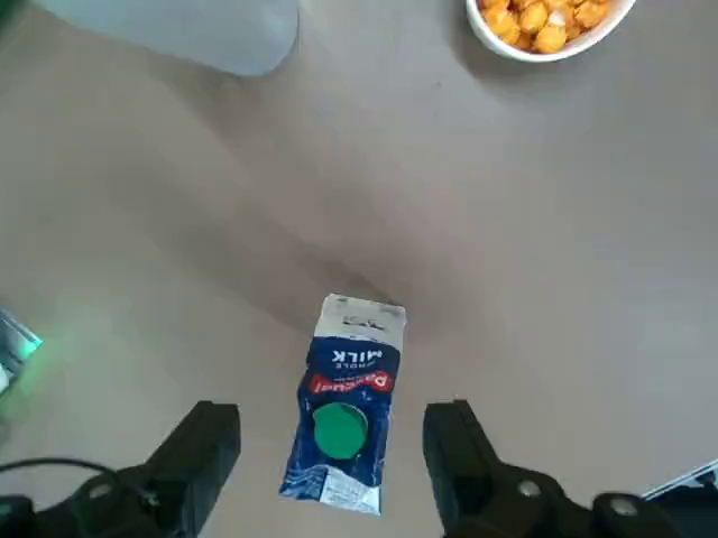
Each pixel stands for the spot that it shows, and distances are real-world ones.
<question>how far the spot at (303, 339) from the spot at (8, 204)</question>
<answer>about 33.3 cm</answer>
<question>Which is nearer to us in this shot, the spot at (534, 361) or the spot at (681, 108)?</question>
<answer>the spot at (681, 108)</answer>
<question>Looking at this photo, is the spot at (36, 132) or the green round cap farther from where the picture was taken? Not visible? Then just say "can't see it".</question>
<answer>the spot at (36, 132)</answer>
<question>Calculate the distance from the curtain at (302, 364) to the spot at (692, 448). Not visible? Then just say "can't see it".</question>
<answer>can't see it</answer>
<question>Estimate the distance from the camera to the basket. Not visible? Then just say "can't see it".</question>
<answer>can't see it</answer>
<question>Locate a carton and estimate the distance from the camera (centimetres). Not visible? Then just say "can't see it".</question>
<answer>(346, 381), 29.0 cm</answer>
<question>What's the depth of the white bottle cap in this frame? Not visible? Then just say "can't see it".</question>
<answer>can't see it</answer>
